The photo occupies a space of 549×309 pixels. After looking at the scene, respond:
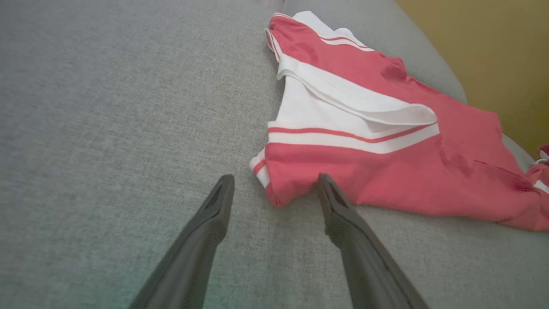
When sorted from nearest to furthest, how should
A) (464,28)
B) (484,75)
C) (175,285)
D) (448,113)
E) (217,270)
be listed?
(175,285) → (217,270) → (448,113) → (484,75) → (464,28)

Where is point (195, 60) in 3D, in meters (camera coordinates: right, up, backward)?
(-0.060, 0.078, -0.157)

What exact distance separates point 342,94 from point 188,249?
0.158 meters

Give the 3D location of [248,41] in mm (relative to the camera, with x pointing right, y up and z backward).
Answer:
(-25, 118, -200)

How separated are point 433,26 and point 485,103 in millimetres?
497

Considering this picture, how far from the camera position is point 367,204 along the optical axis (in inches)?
5.82

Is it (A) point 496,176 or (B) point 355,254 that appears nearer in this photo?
(B) point 355,254

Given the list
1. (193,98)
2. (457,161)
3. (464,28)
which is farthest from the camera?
(464,28)

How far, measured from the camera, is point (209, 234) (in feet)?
0.239

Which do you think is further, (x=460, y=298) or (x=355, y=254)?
(x=460, y=298)

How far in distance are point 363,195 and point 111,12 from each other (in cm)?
23.6

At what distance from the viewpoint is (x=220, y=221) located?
0.258 feet

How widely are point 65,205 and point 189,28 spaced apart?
164 millimetres

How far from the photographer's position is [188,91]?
0.139 metres

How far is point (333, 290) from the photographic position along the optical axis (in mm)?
112

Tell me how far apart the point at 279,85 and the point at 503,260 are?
0.255 m

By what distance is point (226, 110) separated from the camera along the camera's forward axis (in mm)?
143

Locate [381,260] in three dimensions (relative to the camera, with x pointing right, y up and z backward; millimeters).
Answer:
(33, -30, -63)

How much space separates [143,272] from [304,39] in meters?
0.250

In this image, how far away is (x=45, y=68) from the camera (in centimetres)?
11.2

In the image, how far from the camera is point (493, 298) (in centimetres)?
15.2

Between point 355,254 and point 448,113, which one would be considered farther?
point 448,113

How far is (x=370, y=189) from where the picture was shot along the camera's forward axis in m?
0.146
